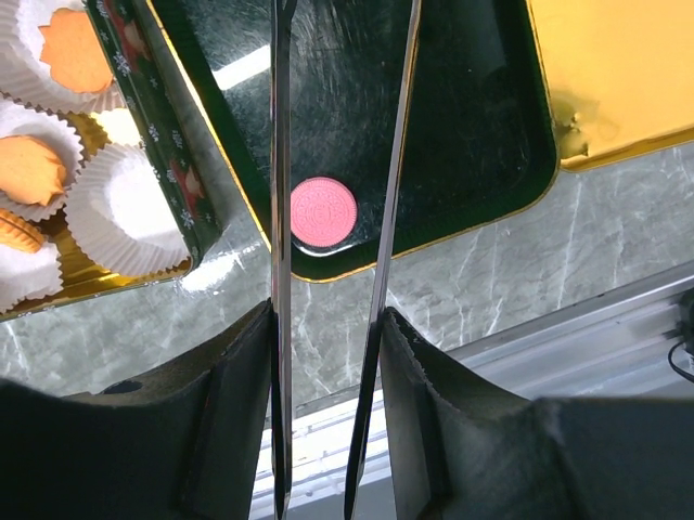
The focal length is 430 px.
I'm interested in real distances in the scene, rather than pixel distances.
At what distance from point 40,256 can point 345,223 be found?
19.8 cm

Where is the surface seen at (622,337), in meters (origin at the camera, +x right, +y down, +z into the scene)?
(0.209, 0.056, 0.317)

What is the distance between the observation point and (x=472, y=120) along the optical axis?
0.837ft

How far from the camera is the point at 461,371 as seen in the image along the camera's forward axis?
0.292 ft

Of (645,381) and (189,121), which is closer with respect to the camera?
(189,121)

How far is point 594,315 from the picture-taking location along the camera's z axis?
310mm

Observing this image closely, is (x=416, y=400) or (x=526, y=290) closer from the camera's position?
(x=416, y=400)

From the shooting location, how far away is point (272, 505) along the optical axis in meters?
0.38

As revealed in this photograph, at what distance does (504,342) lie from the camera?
1.045 ft

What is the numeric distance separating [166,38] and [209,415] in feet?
0.71

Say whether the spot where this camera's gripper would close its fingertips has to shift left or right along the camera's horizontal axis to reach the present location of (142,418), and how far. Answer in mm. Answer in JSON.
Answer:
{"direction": "left", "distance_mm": 19}

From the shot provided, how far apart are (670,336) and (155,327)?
386 mm

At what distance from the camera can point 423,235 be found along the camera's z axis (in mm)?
270

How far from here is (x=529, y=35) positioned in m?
0.22

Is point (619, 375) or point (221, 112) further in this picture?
point (619, 375)

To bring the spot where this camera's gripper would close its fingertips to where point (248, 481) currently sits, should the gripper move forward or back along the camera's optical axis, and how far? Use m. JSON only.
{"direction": "back", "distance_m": 0.041}

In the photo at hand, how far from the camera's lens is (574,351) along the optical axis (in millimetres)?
321

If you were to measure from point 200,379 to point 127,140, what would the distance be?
22.4 cm

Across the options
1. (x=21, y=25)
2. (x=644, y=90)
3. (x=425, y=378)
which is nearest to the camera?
(x=425, y=378)

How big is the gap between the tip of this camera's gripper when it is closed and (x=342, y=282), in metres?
0.15

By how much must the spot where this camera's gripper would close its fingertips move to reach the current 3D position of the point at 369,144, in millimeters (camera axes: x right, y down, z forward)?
(20, -90, 111)

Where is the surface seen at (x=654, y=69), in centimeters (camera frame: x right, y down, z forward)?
(18.0, -11.3, 24.5)

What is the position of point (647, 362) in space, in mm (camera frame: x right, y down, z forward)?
(234, 77, 324)

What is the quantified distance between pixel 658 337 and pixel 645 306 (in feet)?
0.10

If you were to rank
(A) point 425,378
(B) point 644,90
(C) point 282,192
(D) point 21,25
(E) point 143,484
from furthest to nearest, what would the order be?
(B) point 644,90 > (D) point 21,25 > (C) point 282,192 > (A) point 425,378 > (E) point 143,484

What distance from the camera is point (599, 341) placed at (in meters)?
0.32

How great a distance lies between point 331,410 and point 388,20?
27.8 centimetres
